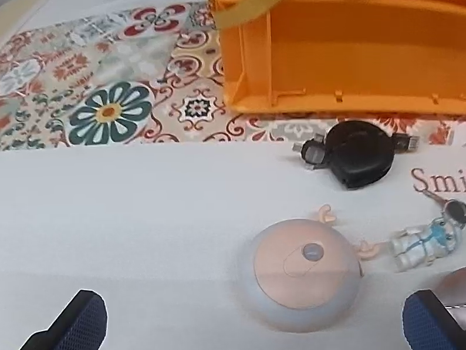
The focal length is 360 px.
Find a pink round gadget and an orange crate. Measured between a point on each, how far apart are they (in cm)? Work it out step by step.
Pink round gadget: pixel (299, 270), depth ≈ 19.6 cm
Orange crate: pixel (416, 42), depth ≈ 25.4 cm
Difference in the image plane ≈ 19.6 cm
Depth difference = 25.4 − 19.6 = 5.8 cm
Total distance = √(difference in the image plane² + depth difference²) = √(19.6² + 5.8²) = 20.4 cm
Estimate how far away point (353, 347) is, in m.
0.198
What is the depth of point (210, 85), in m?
0.347
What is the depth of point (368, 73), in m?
0.283
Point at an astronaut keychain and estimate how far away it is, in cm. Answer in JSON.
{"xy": [413, 246], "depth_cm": 21.7}
